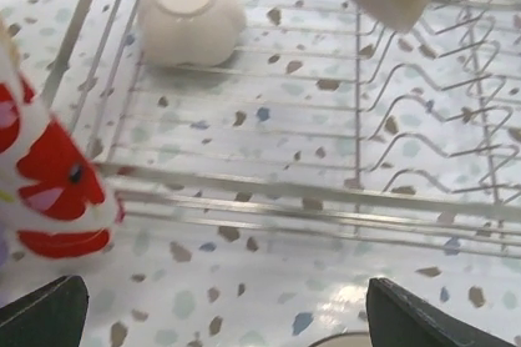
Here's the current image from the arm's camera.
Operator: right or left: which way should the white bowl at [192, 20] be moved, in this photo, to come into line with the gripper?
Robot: right
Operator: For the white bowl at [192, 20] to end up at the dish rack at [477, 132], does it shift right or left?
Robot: right
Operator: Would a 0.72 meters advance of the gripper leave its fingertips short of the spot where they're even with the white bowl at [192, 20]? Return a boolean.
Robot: false
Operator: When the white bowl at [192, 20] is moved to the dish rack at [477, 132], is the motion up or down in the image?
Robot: down
